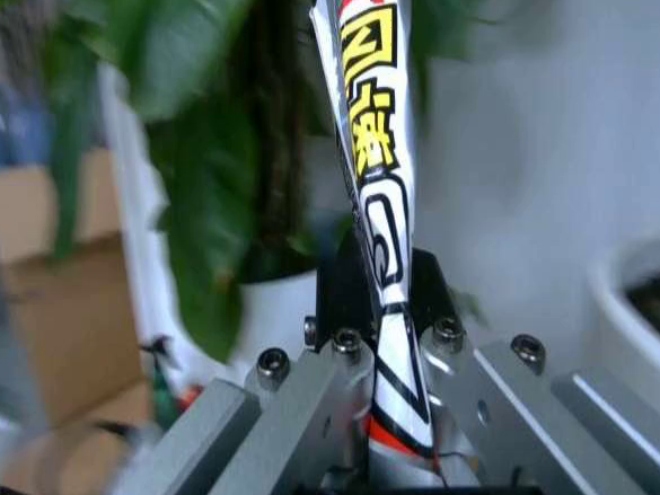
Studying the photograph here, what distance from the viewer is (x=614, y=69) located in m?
0.60

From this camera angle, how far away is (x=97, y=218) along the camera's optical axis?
39.56 inches

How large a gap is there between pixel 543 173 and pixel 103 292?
1146mm

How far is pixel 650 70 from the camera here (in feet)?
1.86

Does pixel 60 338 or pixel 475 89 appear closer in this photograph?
pixel 475 89

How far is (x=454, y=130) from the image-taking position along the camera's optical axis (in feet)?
2.77

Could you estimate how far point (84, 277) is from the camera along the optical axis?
3.323 feet

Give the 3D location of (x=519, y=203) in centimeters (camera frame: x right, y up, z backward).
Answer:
(39.9, 7.0, -76.3)

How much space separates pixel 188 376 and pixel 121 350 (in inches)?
12.35

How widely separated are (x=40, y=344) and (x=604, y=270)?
1262 mm

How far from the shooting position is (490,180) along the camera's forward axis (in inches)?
31.55

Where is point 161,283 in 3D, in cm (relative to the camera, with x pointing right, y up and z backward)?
(-42.8, -6.9, -92.5)

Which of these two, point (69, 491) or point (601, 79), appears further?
point (69, 491)

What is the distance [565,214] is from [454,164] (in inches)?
9.84

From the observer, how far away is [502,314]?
842 millimetres

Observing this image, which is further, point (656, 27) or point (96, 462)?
point (96, 462)

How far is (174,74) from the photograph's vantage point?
0.959 feet
